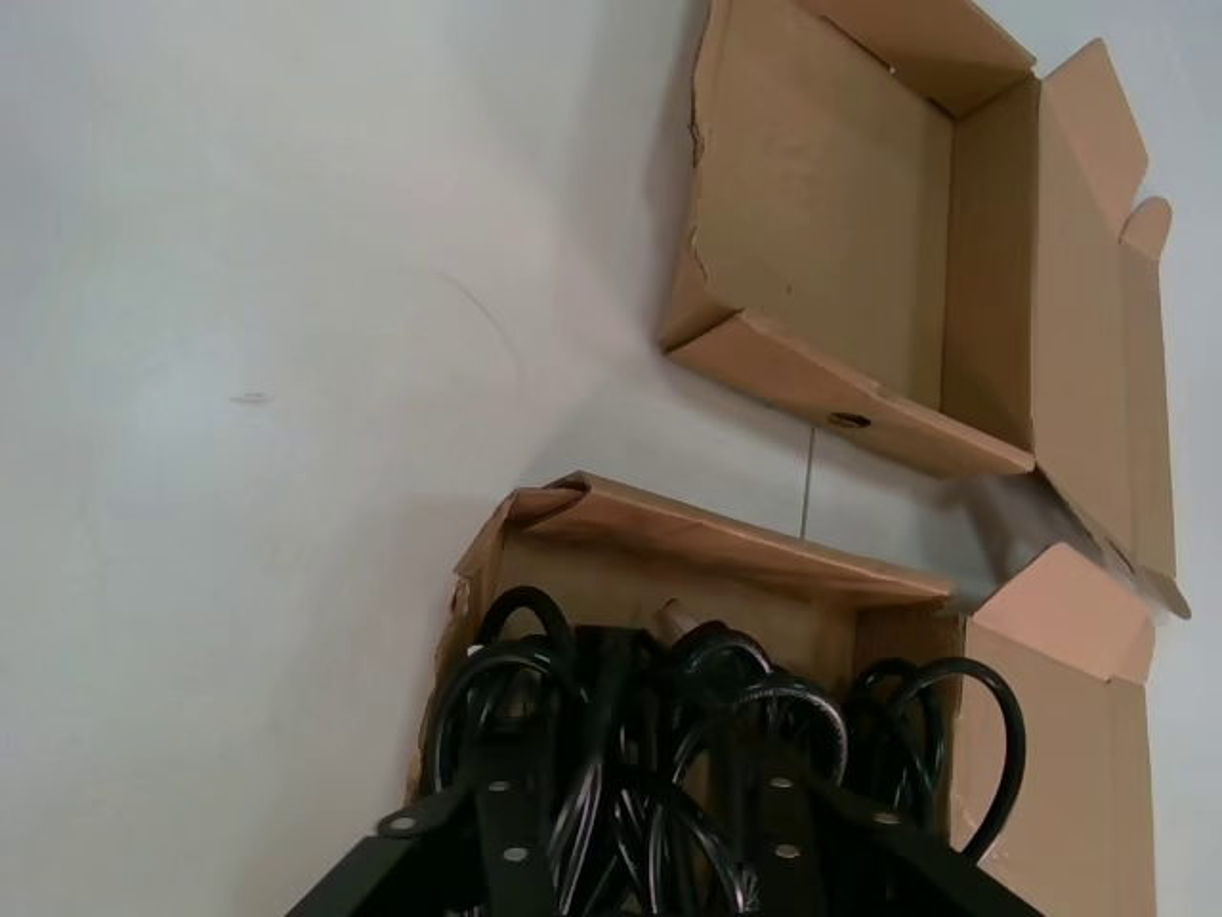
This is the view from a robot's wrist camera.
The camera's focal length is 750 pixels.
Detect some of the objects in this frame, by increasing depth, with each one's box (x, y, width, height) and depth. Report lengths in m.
1. brown cardboard box: [437, 474, 718, 443]; 0.360 m
2. brown cardboard box: [661, 0, 525, 609]; 0.416 m

